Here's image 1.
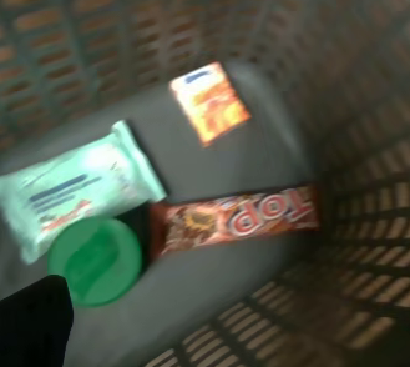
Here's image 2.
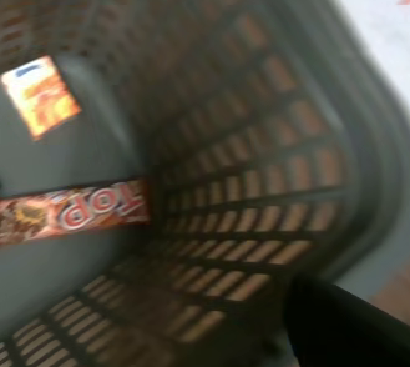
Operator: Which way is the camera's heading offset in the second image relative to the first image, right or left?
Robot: right
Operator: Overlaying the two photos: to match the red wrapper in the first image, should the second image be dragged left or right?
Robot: right
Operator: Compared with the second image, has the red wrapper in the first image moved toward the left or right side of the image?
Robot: right
